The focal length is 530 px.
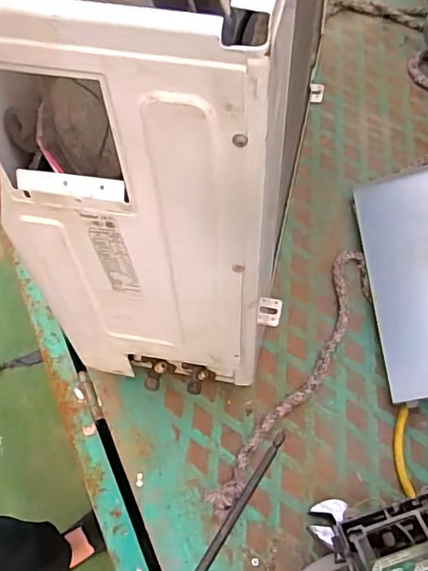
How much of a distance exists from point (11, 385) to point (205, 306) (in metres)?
1.02

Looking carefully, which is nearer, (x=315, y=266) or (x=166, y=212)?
(x=166, y=212)

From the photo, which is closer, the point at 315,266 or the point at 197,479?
the point at 197,479

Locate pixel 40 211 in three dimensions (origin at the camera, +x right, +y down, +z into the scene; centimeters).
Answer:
(-14.7, -6.2, 46.3)

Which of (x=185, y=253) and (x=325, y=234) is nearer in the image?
(x=185, y=253)

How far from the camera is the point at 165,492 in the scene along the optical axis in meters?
0.69

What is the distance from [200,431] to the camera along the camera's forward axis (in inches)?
28.93

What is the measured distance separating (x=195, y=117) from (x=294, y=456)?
20.48 inches

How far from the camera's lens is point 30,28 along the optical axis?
32.7 centimetres

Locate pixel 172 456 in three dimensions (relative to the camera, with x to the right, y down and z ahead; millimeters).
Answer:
(-59, 239, 719)

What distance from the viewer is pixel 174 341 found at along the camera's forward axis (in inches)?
24.49

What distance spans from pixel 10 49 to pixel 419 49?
1062 mm

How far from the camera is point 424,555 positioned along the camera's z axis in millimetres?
499

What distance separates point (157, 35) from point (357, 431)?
1.927 ft

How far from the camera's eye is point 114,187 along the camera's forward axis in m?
0.43

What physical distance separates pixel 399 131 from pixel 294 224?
0.32 meters

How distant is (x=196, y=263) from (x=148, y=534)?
0.40m

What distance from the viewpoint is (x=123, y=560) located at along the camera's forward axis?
0.66 metres

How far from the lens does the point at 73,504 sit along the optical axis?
3.934ft

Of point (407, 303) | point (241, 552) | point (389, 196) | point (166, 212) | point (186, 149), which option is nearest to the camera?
point (186, 149)

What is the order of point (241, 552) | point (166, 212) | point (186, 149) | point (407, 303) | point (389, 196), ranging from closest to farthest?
point (186, 149), point (166, 212), point (241, 552), point (407, 303), point (389, 196)

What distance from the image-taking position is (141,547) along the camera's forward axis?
0.66 metres

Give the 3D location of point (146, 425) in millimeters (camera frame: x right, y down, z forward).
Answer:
(-96, 201, 746)
